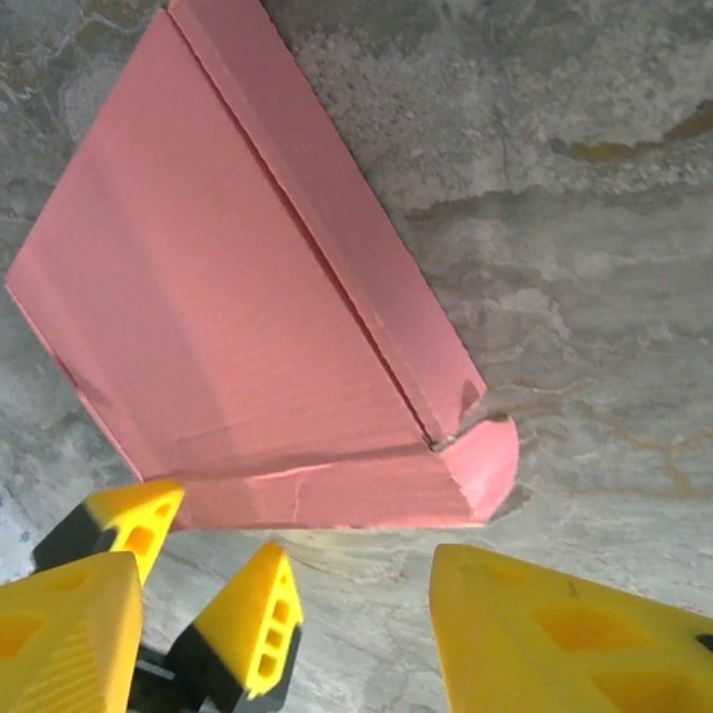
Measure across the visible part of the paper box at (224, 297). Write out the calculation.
True size ≈ 15.5 cm
Opposite edges: (107, 101), (362, 526)
Apparent size = √((362 − 107)² + (526 − 101)²) = 496 px
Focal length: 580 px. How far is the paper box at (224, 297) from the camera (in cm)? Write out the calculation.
Distance from the camera = focal length × true size ÷ apparent size = 580 × 15.5 ÷ 496 = 18.1 cm
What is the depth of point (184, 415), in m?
0.24
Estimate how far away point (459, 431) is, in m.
0.16
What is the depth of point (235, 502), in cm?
24.6
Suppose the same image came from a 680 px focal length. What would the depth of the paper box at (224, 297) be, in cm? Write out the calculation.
Distance from the camera = focal length × true size ÷ apparent size = 680 × 15.5 ÷ 496 = 21.2 cm
